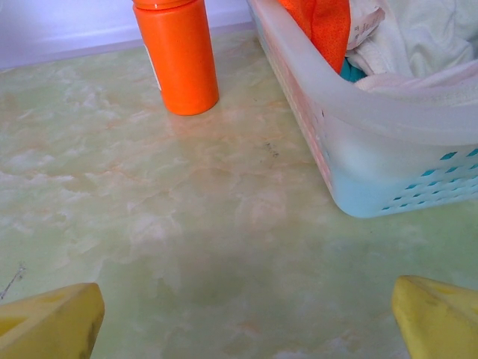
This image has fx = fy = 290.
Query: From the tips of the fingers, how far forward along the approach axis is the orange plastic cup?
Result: Along the gripper's pointing direction, the orange plastic cup lies ahead of the fingertips by 17.1 cm.
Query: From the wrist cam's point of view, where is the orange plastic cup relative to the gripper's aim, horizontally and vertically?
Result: For a straight-on approach to the orange plastic cup, shift the end effector 5.0 cm left and 6.5 cm up.
